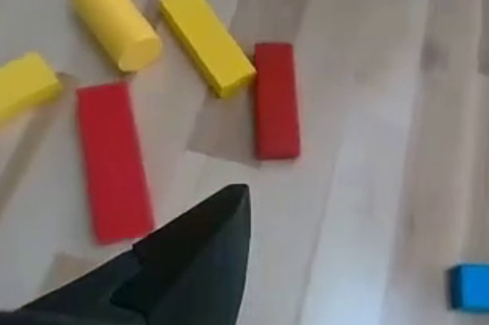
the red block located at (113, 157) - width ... 0.030 meters
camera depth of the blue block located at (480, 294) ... 0.287 meters
